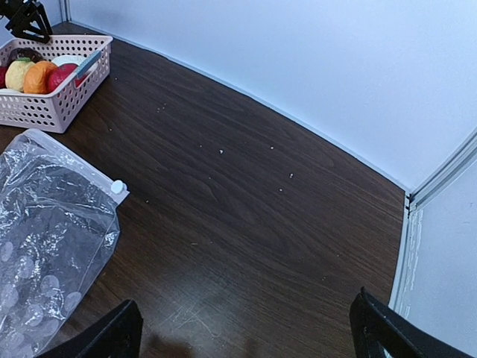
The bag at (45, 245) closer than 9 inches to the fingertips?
no
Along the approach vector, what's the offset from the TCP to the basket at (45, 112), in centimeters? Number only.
24.2
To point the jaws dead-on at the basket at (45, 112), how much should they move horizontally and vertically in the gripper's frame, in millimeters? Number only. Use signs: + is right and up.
-298, 60
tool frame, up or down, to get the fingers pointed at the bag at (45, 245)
down
